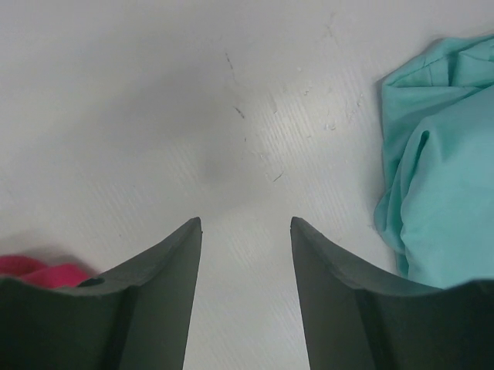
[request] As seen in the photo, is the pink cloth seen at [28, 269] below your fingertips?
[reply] Yes
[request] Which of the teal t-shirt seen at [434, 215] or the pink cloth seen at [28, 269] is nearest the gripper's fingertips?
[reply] The teal t-shirt
